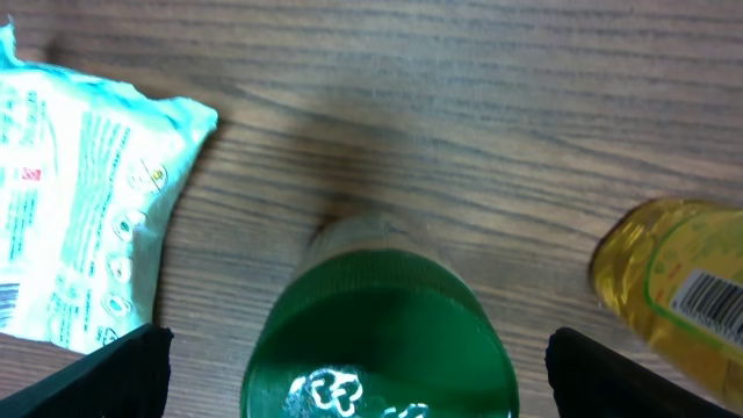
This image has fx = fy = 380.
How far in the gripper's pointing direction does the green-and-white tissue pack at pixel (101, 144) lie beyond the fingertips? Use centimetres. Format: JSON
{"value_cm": 5.4}
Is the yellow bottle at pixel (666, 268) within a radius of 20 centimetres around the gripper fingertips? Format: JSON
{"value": true}
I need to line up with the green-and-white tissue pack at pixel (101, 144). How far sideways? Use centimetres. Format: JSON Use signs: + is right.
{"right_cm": -9.3}
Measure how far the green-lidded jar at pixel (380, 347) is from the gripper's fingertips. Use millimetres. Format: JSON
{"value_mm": 27}
